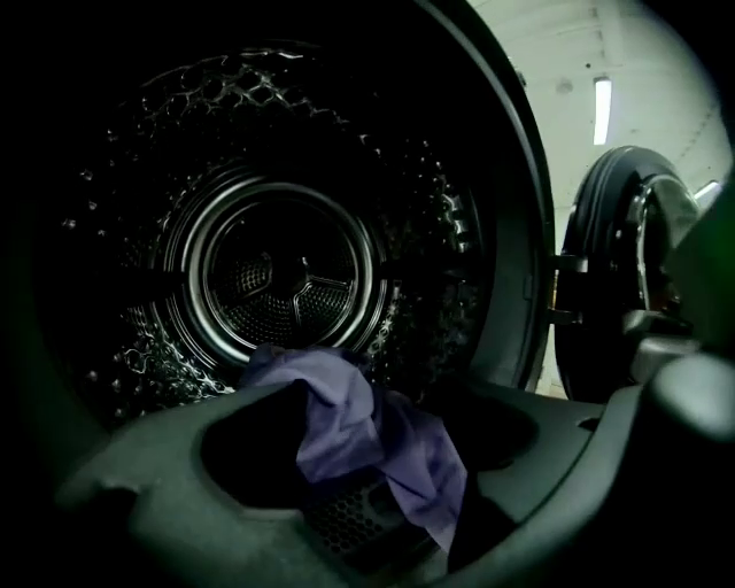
what depth is the surface at <343, 221> at
Measure in inches.
18.8
Report the point-to-point distance between the surface at <381, 238> and the surface at <225, 186>. Measure in inches.
16.6
Along the optical axis, what's the offset from the surface at <225, 186> to the surface at <211, 299>? Measure in inches.
2.2
between the surface at <244, 184> and the surface at <381, 238> which is further from camera
surface at <381, 238>
Report the point-to-point distance between the surface at <309, 296> and the surface at <211, 299>. Measure in inches.
9.8
the depth at the surface at <309, 296>? Measure in inches.
18.0
Find the distance between the surface at <257, 195> and the camera. Measure in inches.
13.4
Give the 3D distance separating the surface at <343, 221> and the surface at <257, 195>. Measure in inches.
9.4
